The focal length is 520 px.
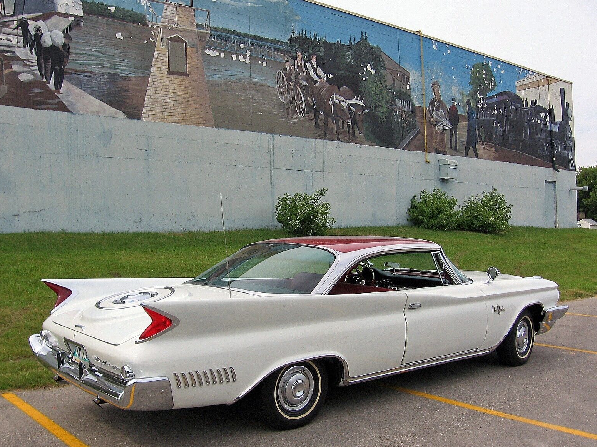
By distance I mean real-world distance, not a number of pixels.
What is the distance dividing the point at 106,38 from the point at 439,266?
13.1m

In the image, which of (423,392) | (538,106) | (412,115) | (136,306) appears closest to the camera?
(136,306)

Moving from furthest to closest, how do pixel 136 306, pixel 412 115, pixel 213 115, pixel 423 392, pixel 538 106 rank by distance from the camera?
pixel 538 106 > pixel 412 115 > pixel 213 115 > pixel 423 392 > pixel 136 306

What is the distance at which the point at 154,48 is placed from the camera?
1563 centimetres

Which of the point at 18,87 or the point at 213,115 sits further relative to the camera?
the point at 213,115

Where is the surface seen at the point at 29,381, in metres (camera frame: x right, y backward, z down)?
(-2.57, -4.99, 1.52)

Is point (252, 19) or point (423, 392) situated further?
point (252, 19)

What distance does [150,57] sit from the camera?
15516mm

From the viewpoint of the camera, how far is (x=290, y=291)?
417 centimetres

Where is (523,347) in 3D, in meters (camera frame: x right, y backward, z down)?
(2.51, -5.83, 1.39)

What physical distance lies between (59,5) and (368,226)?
42.2ft

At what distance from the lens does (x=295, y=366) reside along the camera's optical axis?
3.79 metres

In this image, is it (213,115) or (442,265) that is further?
(213,115)

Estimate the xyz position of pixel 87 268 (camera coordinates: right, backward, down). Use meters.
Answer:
(-3.98, -9.85, 0.84)

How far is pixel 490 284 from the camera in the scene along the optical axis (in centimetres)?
552

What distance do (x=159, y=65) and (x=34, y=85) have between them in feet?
11.7

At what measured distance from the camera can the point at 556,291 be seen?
628 cm

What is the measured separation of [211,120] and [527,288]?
12628 millimetres

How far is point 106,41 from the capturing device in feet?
48.7

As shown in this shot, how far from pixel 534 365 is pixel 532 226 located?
24.4 meters

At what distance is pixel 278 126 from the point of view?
59.6 ft

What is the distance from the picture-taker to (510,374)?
544 centimetres

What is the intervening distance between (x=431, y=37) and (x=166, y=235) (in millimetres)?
15917
